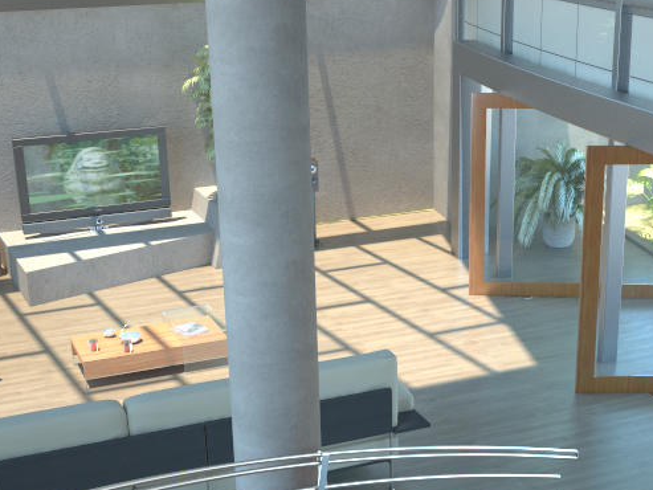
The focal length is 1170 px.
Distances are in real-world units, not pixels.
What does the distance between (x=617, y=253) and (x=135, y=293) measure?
16.8ft

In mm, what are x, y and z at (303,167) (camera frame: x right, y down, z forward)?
(-87, -303, 4673)

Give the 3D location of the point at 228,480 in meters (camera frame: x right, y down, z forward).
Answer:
(-0.61, 1.48, 7.34)

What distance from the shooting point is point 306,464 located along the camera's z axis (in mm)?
4810

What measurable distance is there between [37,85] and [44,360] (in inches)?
143

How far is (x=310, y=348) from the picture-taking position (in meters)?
4.89

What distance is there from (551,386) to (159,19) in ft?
20.2

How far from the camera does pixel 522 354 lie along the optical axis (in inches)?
392

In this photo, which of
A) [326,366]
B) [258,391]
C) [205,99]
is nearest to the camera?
[258,391]

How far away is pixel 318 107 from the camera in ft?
45.1

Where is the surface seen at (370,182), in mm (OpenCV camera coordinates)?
(531, -754, 14228)

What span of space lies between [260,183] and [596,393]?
5.30 meters

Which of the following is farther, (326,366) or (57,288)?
(57,288)

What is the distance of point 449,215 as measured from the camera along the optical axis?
14.0 m

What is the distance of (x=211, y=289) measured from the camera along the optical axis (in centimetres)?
1188

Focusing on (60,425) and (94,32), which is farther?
(94,32)

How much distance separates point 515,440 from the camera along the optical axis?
8.37m

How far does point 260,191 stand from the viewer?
4.61 metres

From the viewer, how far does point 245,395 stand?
489 centimetres

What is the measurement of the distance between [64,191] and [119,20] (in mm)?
1896

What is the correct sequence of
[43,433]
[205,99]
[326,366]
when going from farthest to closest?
[205,99], [326,366], [43,433]

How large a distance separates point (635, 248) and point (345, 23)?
5842 mm

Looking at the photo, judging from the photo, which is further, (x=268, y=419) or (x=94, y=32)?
(x=94, y=32)
